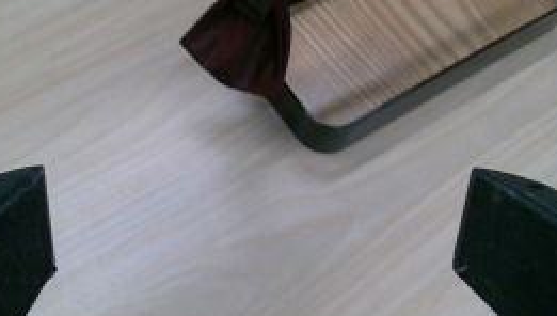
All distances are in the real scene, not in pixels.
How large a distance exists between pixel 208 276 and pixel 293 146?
0.292ft

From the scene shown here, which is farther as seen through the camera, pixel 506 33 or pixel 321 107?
pixel 506 33

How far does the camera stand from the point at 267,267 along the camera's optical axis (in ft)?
0.78

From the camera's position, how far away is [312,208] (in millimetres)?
254

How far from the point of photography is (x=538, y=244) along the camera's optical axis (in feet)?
0.28

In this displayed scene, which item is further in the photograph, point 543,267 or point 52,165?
point 52,165

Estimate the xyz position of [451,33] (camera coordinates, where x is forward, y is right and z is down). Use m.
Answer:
(0.306, 0.105, -0.077)

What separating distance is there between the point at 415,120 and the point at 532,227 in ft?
0.67

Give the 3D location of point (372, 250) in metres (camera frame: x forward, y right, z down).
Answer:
(0.246, 0.048, 0.049)

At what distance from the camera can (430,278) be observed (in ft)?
0.80

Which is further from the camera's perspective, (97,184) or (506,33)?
(506,33)

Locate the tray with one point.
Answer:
[453, 50]

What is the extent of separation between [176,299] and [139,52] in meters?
0.16

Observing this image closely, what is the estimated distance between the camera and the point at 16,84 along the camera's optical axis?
27.4 centimetres

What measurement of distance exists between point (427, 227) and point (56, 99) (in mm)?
227

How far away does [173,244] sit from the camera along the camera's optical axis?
0.24 meters

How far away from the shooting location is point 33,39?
0.954 ft

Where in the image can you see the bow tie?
(255, 13)

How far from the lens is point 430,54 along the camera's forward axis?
0.974ft
